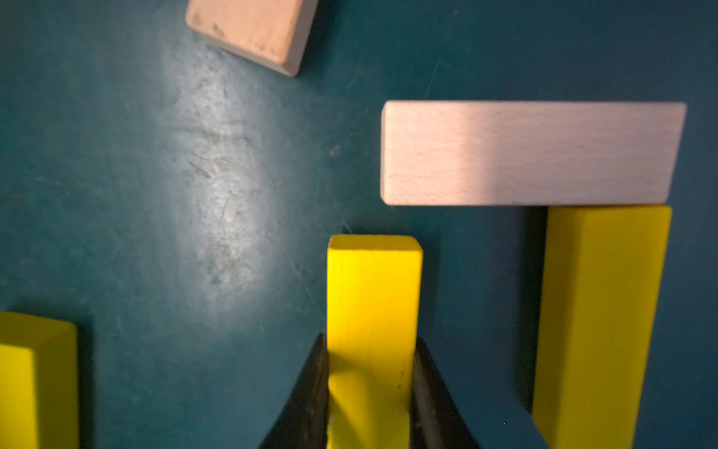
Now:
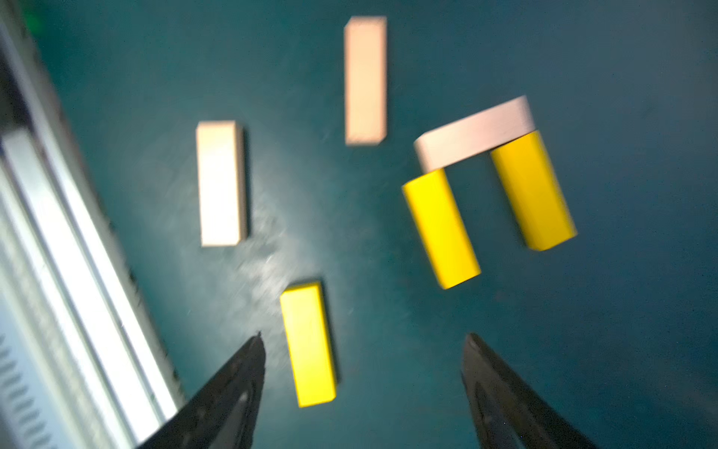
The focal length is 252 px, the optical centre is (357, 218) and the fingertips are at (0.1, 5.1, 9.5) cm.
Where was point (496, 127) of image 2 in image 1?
[591, 159]
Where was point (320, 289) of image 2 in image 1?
[73, 338]
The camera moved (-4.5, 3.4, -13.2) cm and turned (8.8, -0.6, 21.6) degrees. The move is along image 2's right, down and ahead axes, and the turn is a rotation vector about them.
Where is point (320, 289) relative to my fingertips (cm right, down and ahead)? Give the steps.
Same point in image 1: (73, 338)
Lens distortion: small
Without the rotation = (73, 338) rotated by (-8.8, 0.6, -21.6) degrees = (122, 499)
Parallax in y = 499 - 289 = 210 px
Pixels from centre = 499 - 218 = 281 px
Depth = (focal length × move down - pixels from centre × move ahead) / parallax = (252 × 3.4 - 281 × (-13.2)) / 210 = (856.8 - (-3709.2)) / 210 = 4566 / 210 = 21.7 cm
Right of the camera ≈ -3.2 cm
Down from the camera ≈ 5.8 cm
Offset = (right, down, depth) - fingertips = (-3.2, 5.8, 21.7) - (0.1, 5.1, 9.5) = (-3.3, 0.7, 12.2) cm
Between the fingers? no
